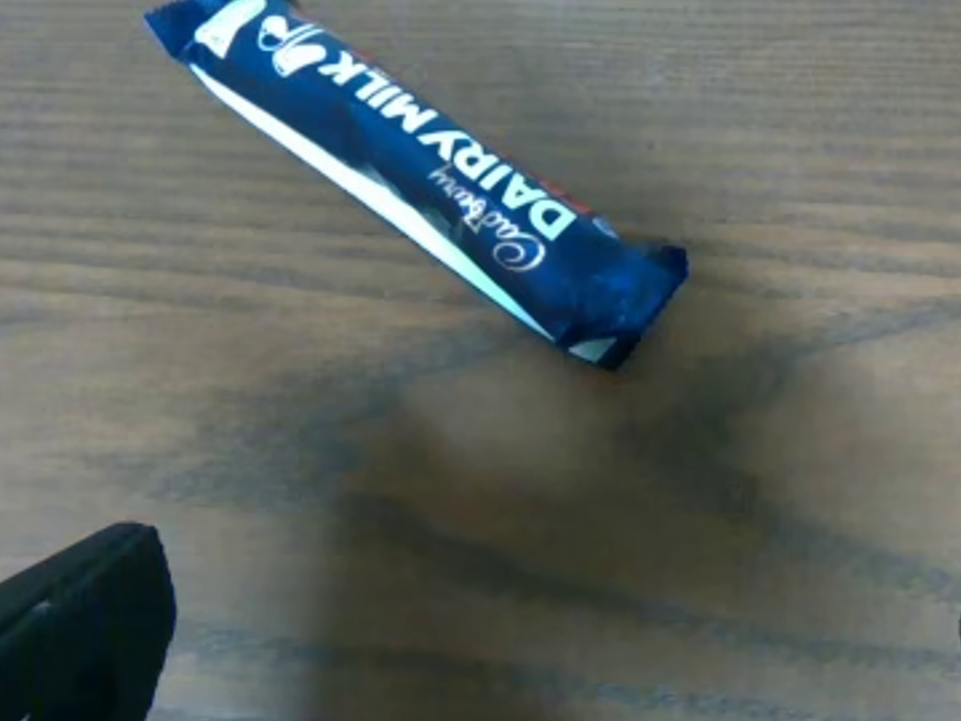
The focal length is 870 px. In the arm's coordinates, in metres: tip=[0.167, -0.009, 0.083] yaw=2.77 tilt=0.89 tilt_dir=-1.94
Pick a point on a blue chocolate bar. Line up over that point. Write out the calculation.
Blue chocolate bar: at (588, 284)
Spot straight below the gripper: (554, 621)
Error right in the picture ≈ 0.007 m
Error up in the picture ≈ 0.068 m
Picture right, in the arm's axes = (cos(yaw), sin(yaw)) = (cos(2.77), sin(2.77)) = (-0.932, 0.363)
Picture up, in the arm's axes = (-sin(yaw), cos(yaw)) = (-0.363, -0.932)
Move = error right · picture right + error up · picture up = 0.007 · (-0.932, 0.363) + 0.068 · (-0.363, -0.932) = (-0.031, -0.061) m
Target = tip + move = (0.167, -0.009) + (-0.031, -0.061) = (0.136, -0.070) m
Distance to move = √((-0.031)² + (-0.061)²) = 0.068 m
Lined up already (within 0.02 m)? 0.068 ≥ 0.02, so no
